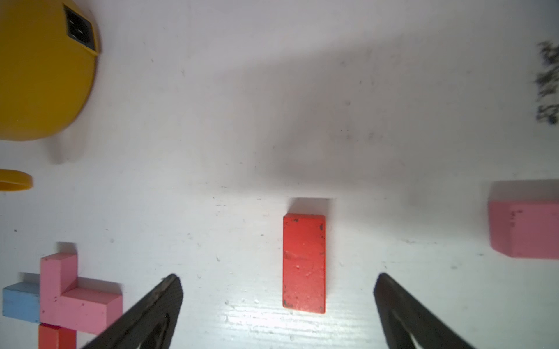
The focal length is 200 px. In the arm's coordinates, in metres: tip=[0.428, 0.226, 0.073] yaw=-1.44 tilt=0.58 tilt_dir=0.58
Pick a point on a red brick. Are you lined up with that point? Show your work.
Red brick: pixel (303, 262)
Spot straight below the gripper: (295, 254)
Offset right in the image ≈ 0.005 m
Offset up in the image ≈ -0.005 m
Image right, in the arm's axes = (cos(yaw), sin(yaw)) = (cos(-1.44), sin(-1.44)) = (0.130, -0.991)
Image up, in the arm's axes = (-sin(yaw), cos(yaw)) = (0.991, 0.130)
Move = offset right × image right + offset up × image up = 0.005 × (0.130, -0.991) + (-0.005) × (0.991, 0.130) = (-0.004, -0.006) m
Goal = tip + move = (0.428, 0.226) + (-0.004, -0.006) = (0.424, 0.220) m
Length of the move = √((-0.004)² + (-0.006)²) = 0.007 m
Lined up (within 0.02 m)? 0.007 < 0.02, so yes
